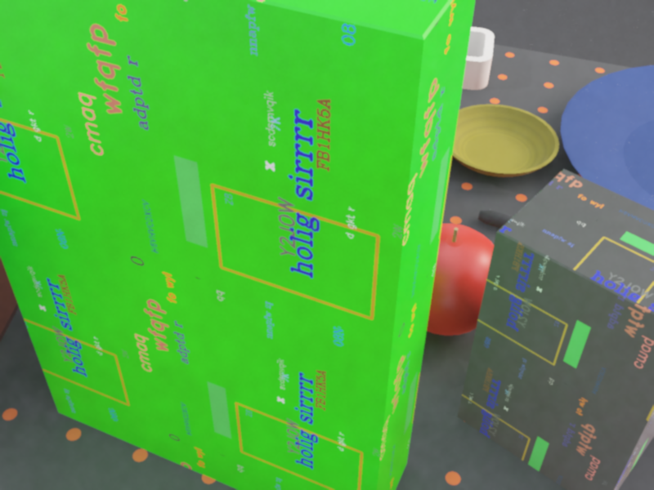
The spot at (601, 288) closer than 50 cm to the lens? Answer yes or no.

Yes

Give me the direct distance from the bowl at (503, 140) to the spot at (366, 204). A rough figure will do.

44 cm

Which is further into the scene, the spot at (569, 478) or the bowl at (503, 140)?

The bowl at (503, 140)

